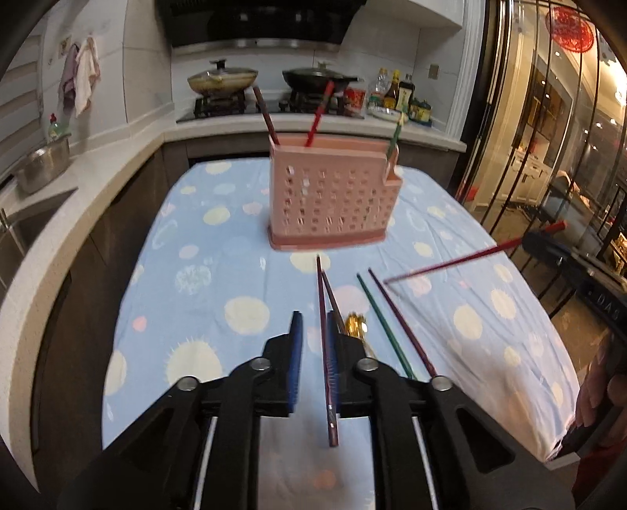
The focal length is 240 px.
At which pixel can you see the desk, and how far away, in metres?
(220, 243), 0.333 metres

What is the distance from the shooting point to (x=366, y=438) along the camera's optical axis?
0.552ft

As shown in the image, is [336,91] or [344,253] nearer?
[344,253]

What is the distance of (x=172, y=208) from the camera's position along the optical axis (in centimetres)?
38.8

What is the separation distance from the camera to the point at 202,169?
49.9 centimetres

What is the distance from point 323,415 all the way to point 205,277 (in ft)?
0.697

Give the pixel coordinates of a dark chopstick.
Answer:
(326,353)

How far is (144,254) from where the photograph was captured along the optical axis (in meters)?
0.297

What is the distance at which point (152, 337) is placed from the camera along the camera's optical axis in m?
0.212

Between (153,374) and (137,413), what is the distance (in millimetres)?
48

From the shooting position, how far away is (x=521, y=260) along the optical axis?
4.569 ft

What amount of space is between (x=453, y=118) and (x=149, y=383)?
1454 mm

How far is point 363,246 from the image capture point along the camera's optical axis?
36.5 centimetres

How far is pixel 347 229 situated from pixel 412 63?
1542 millimetres

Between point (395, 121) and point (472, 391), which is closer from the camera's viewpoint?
point (472, 391)

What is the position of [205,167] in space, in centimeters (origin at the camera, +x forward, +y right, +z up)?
(50.7, -26.0, 20.8)

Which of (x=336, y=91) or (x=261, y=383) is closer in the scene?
(x=261, y=383)

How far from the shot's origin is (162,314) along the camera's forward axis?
9.25 inches

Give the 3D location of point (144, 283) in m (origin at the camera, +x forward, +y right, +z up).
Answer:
(0.262, -0.225, -0.038)

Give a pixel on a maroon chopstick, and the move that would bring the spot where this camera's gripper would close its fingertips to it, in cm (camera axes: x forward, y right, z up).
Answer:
[400, 318], offset (14.2, 10.4, -4.2)
